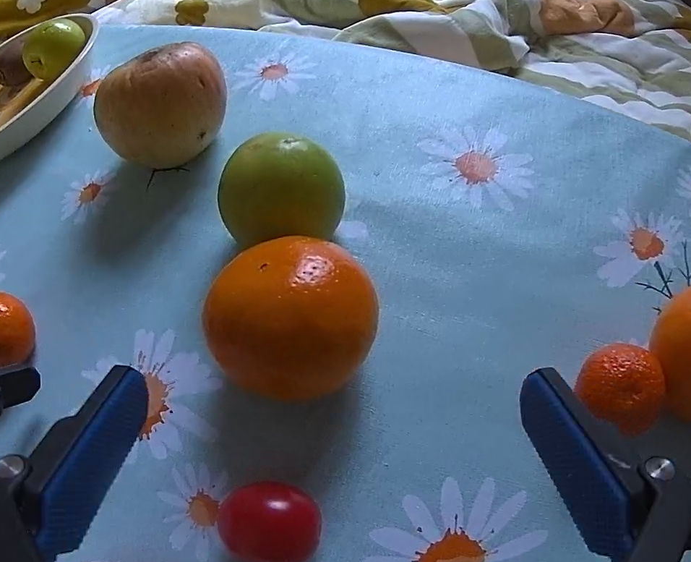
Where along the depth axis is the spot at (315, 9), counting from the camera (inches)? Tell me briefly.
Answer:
Measured from the camera, the spot at (315, 9) is 25.4 in away.
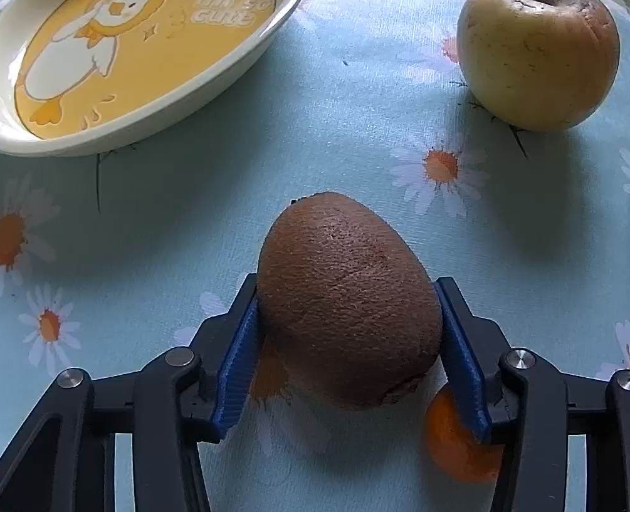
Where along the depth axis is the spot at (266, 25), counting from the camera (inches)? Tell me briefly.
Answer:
Measured from the camera, the spot at (266, 25) is 5.2 in away.
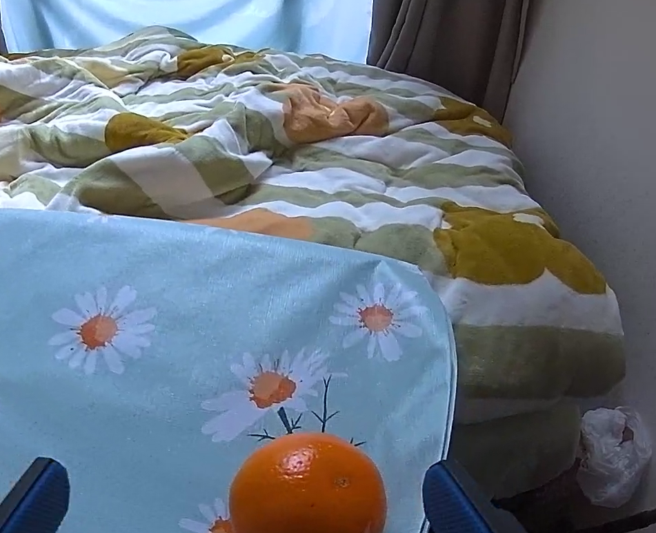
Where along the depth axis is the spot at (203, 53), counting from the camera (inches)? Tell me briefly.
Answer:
Measured from the camera, the spot at (203, 53) is 40.0 in away.
